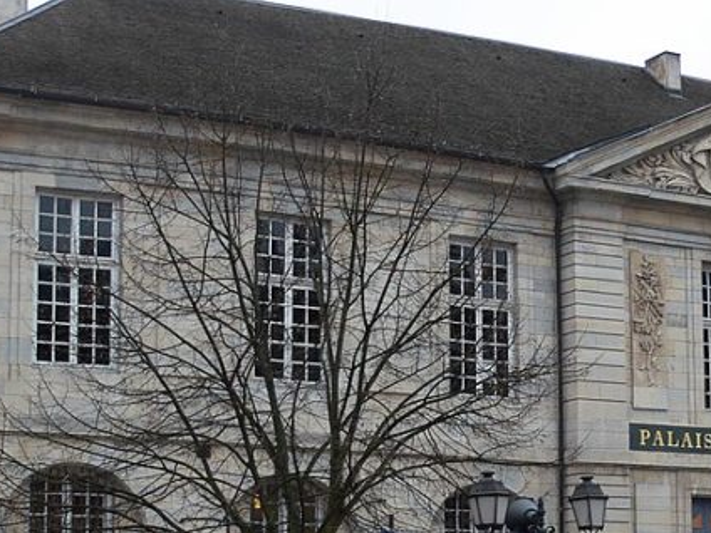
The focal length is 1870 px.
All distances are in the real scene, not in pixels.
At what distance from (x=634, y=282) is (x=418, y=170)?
5.12 m

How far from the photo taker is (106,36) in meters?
35.6

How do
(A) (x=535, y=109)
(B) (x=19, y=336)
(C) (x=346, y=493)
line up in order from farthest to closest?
(A) (x=535, y=109), (B) (x=19, y=336), (C) (x=346, y=493)

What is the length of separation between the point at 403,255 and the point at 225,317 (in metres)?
7.20

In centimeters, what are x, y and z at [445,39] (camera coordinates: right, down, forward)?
(201, -509, 4208)

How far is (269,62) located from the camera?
36.8 metres

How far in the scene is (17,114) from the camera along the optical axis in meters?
32.2

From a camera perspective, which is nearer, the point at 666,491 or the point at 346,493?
the point at 346,493

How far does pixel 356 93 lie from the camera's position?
35.6m

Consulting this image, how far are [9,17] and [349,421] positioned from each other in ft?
61.8

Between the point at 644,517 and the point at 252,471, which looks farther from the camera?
the point at 644,517

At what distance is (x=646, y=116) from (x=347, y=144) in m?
11.5

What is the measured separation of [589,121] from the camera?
39598 millimetres

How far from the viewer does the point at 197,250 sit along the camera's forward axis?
32942 mm

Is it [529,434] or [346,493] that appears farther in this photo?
[529,434]

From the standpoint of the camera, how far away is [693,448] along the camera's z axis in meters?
36.6

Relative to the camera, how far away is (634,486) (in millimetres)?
35769

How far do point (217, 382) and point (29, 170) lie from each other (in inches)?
451

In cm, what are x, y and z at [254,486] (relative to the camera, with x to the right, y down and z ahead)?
(-118, 256, 2187)

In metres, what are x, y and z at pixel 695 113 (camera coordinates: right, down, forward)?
(6.79, -3.08, 37.18)

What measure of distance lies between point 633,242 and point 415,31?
8.11m

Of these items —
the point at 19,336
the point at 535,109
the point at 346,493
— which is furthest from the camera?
the point at 535,109

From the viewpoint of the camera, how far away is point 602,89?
42.3 meters
